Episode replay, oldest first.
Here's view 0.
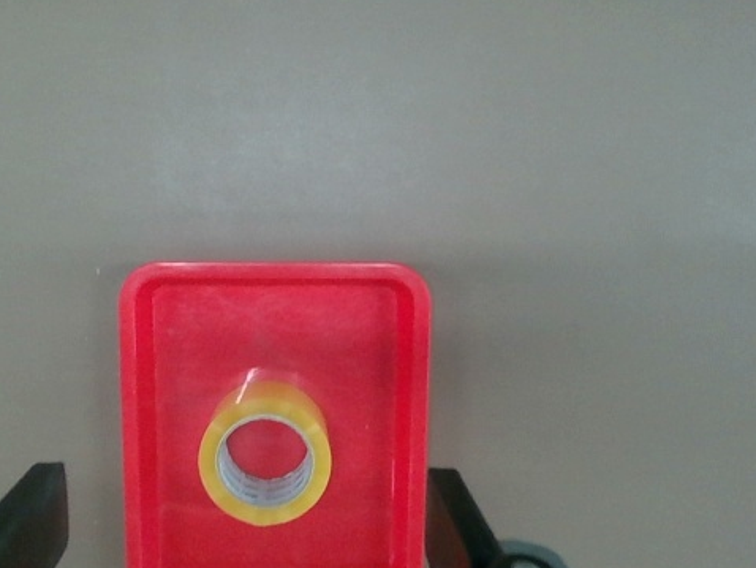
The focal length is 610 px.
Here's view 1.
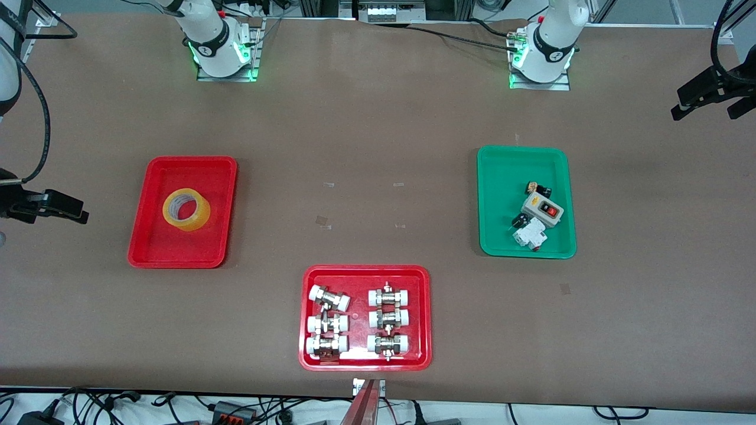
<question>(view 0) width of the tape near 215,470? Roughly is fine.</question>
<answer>It's about 111 millimetres across.</answer>
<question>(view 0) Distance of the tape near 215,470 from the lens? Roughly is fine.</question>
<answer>Maybe 513 millimetres.</answer>
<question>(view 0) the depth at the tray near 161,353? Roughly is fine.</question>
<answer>Approximately 553 millimetres.</answer>
